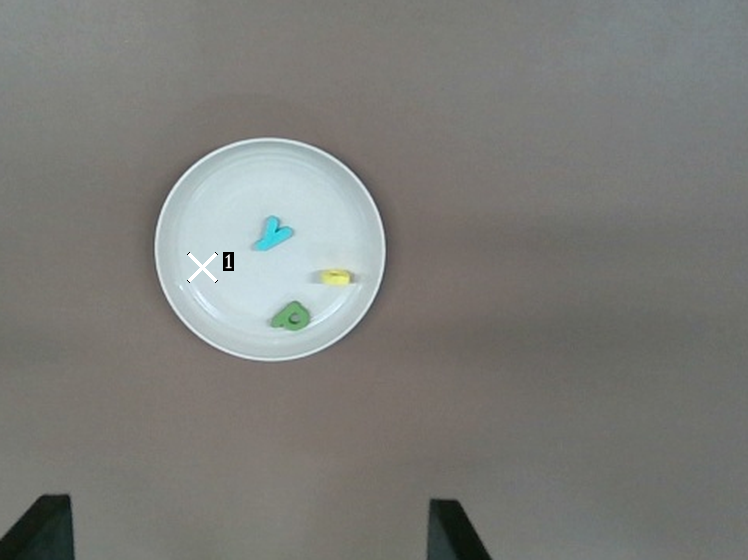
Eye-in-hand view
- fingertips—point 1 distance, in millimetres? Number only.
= 394
